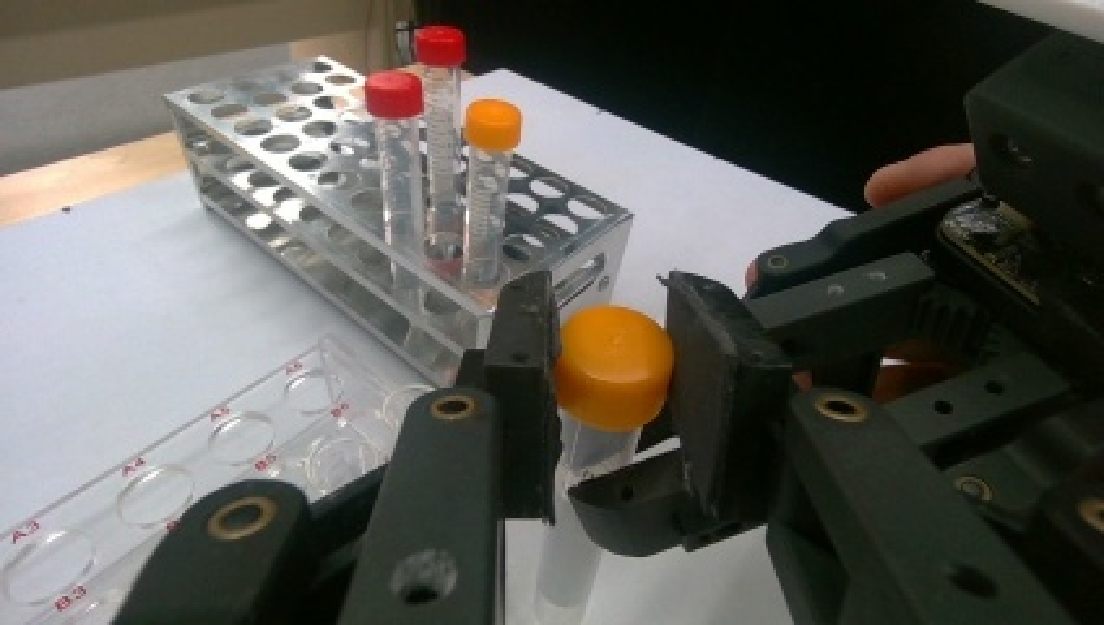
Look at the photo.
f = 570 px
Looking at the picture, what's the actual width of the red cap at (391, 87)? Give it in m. roughly 0.019 metres
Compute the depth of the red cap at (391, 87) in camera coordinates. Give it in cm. roughly 19.9 centimetres
